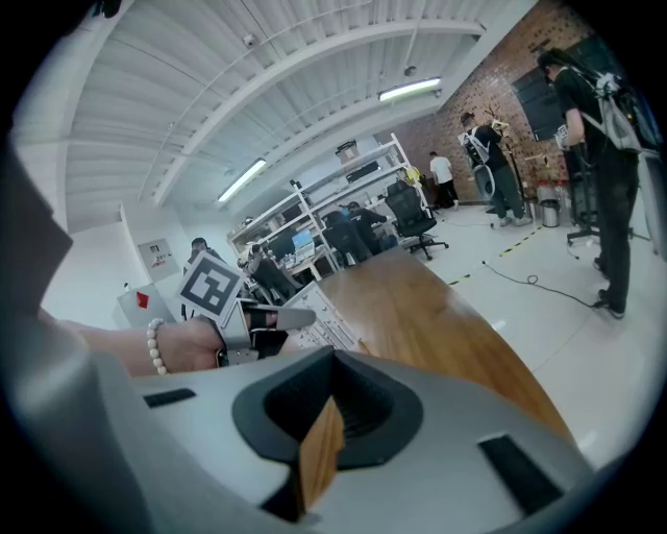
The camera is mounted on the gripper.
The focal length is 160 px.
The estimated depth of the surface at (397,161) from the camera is 2.5 m.
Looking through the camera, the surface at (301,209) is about 2.8 m away.
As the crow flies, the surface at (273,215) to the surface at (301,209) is 0.8 m.
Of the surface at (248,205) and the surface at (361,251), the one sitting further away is the surface at (248,205).
